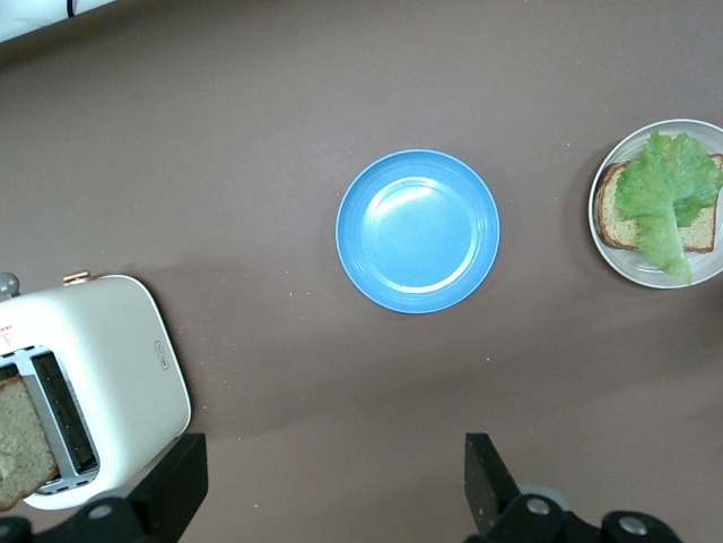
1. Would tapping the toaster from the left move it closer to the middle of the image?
yes
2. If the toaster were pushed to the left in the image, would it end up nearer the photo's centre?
no
